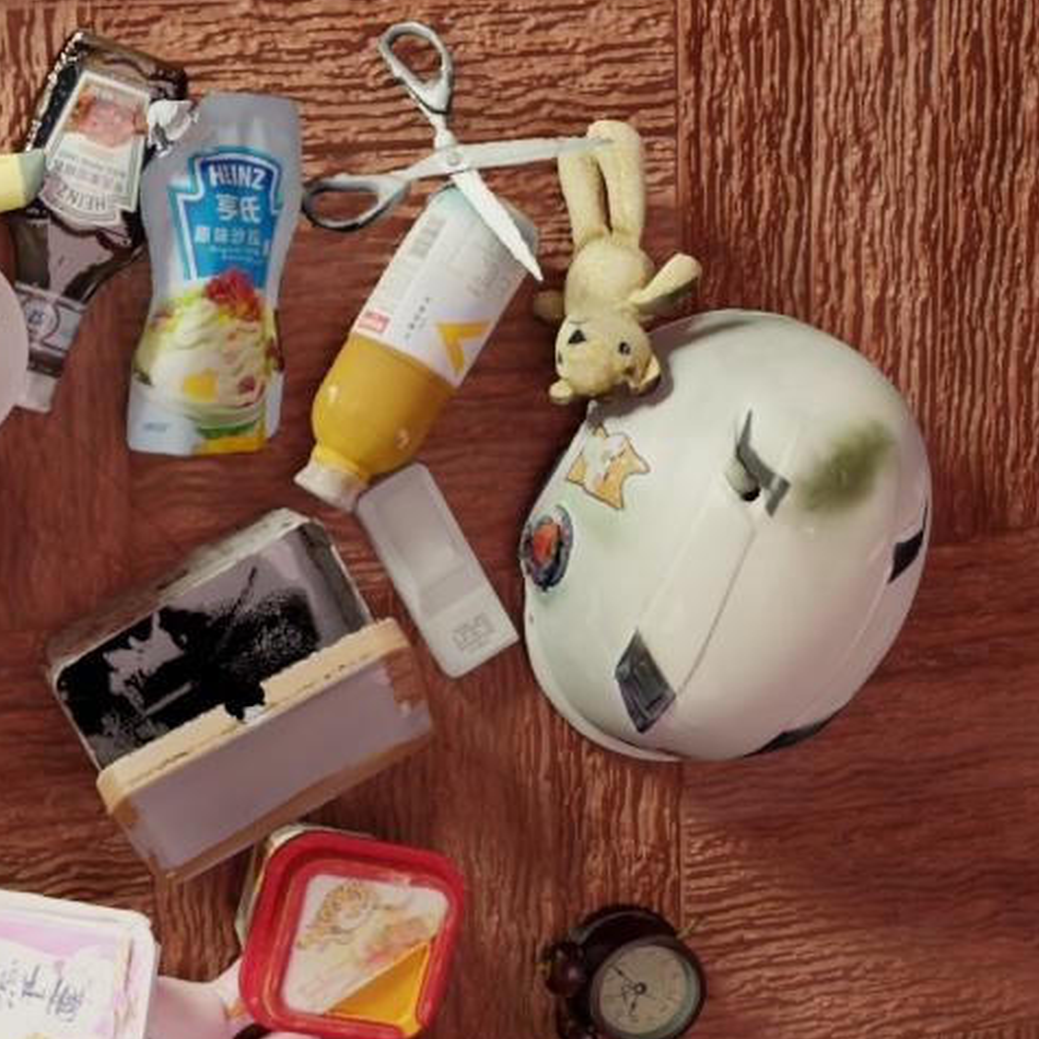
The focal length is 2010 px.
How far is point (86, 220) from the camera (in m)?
1.048
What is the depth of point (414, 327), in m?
1.078
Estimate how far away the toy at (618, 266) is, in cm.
111.0
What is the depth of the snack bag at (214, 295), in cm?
107.8
